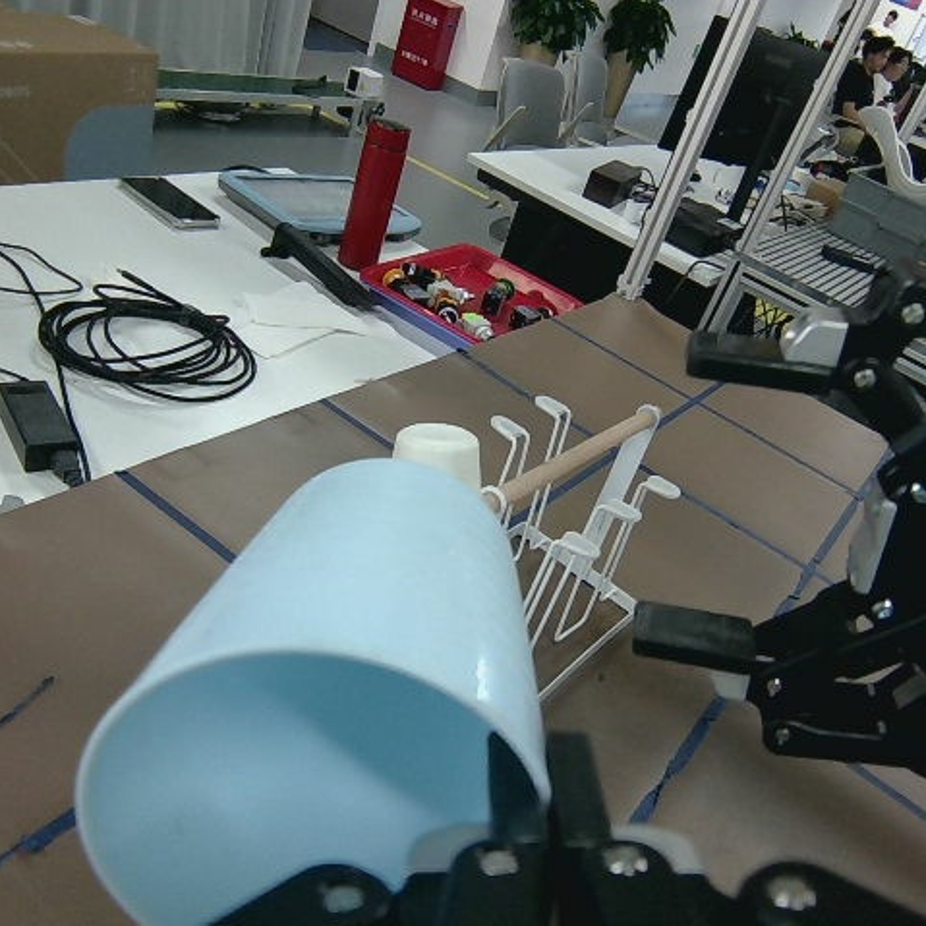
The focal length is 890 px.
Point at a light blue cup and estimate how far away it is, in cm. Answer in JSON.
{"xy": [308, 723], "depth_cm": 18.6}
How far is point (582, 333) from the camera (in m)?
1.257
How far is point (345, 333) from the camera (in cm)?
120.0
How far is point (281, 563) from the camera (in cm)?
15.8
